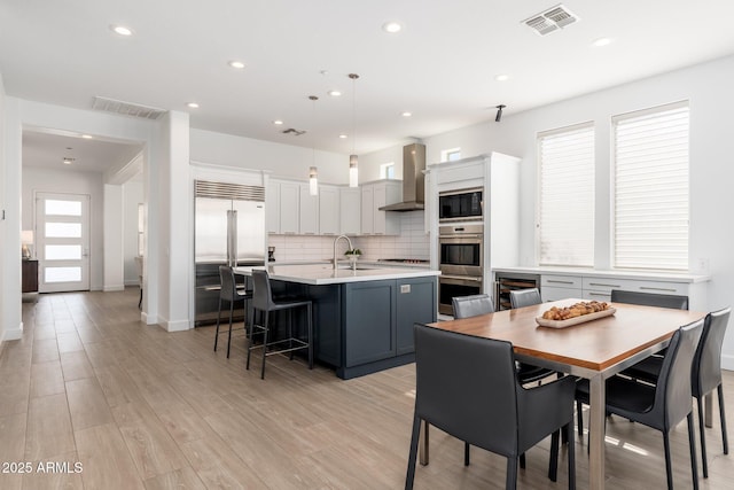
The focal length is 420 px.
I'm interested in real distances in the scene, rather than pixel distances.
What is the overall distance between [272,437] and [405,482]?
3.12 feet

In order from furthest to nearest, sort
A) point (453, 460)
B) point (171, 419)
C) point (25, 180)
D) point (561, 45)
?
point (25, 180) → point (561, 45) → point (171, 419) → point (453, 460)

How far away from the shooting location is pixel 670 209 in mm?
4320

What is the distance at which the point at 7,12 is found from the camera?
3.11m

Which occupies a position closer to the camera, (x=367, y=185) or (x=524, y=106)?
(x=524, y=106)

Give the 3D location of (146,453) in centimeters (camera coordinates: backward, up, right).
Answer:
(-235, -117, -124)

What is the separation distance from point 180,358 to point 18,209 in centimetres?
298

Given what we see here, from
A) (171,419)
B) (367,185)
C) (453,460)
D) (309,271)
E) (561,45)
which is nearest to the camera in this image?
(453,460)

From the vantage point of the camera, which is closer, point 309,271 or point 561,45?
point 561,45

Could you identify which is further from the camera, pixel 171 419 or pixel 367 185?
pixel 367 185

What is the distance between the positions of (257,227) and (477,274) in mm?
3340

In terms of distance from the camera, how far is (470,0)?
9.78 ft

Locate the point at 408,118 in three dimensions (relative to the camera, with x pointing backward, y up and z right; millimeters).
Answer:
(-5840, 1763, 585)

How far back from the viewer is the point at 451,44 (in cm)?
363

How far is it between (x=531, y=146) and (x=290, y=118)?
10.7 feet

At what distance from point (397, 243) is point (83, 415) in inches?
210

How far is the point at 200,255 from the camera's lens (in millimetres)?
5852

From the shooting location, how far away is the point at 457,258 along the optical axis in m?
5.65

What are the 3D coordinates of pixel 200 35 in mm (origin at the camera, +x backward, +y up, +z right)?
(-3453, 1734, -1379)

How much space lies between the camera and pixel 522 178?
5.58m

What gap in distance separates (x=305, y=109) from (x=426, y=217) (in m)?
2.30

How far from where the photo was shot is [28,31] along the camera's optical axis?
11.2 feet

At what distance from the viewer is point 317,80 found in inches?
175
